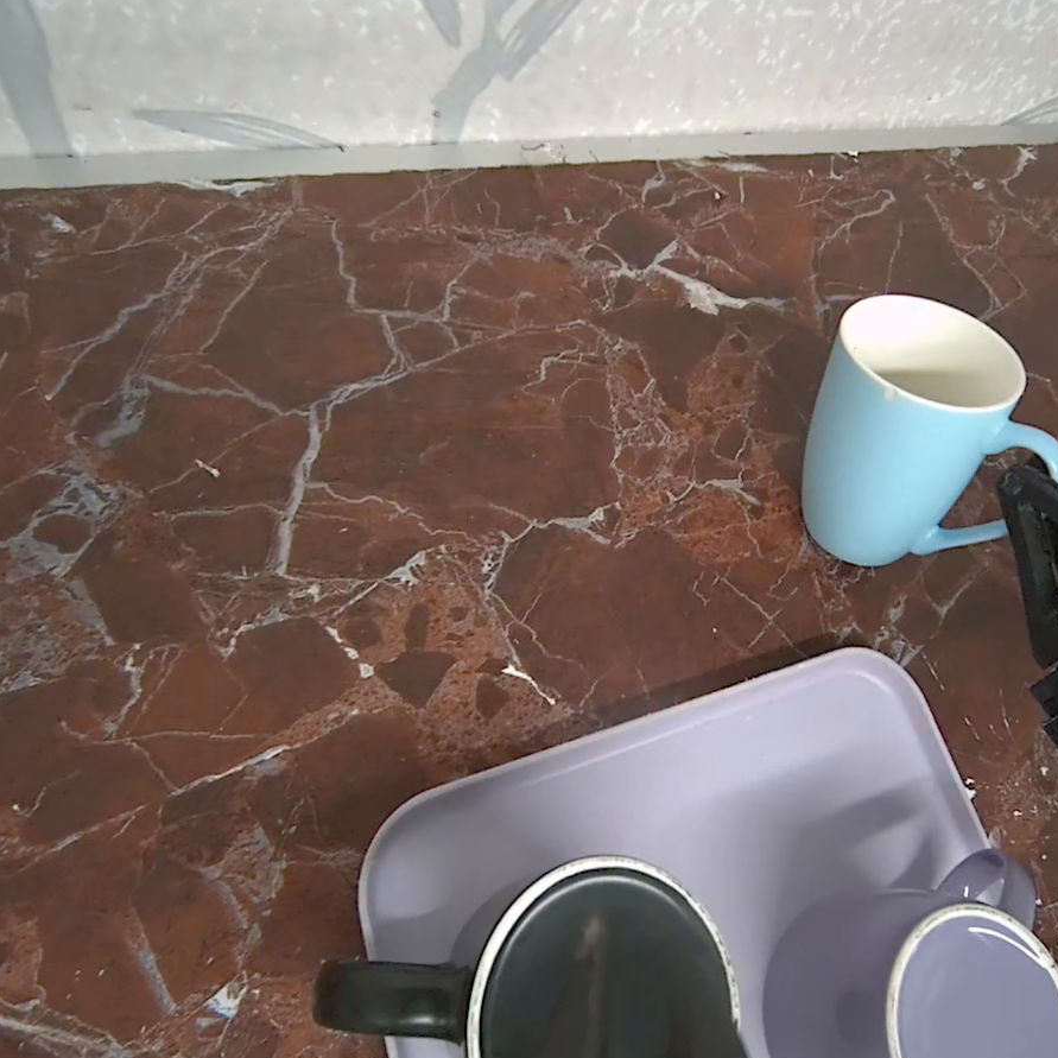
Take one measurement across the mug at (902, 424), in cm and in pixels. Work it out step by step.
Real span ≈ 9.4 cm
Edge pixels: (805, 448), (1020, 397)
Span in the image = √((1020 − 805)² + (448 − 397)²) = 221 px
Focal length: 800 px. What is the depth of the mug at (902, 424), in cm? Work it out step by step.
Distance = focal length × real span ÷ span in the image = 800 × 9.4 ÷ 221 = 34.0 cm
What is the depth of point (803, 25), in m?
0.52
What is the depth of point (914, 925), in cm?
27.3
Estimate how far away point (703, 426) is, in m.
0.44
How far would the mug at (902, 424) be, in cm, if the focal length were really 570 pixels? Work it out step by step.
Distance = focal length × real span ÷ span in the image = 570 × 9.4 ÷ 221 = 24.2 cm
